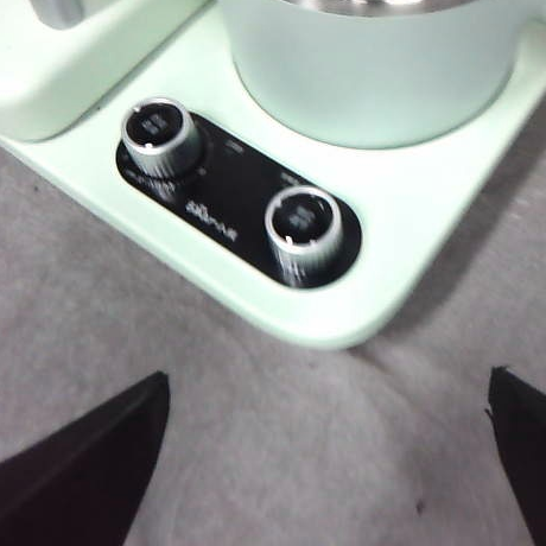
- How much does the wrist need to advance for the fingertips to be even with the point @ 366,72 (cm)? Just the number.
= 12.9
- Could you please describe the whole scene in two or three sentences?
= A pale green appliance with rounded corners sits on a wrinkled grey surface, with a round pot-like section at the top of the view. Its front has a black panel with two knobs. Dark gripper fingers can be seen at the lower left and right edges.
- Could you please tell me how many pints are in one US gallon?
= 8 pints
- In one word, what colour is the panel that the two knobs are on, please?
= Black
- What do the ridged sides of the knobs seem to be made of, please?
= Silvery metal or metal-look plastic
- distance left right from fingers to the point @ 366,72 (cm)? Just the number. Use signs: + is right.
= 1.5
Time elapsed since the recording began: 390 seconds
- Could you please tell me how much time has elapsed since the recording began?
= 390 seconds
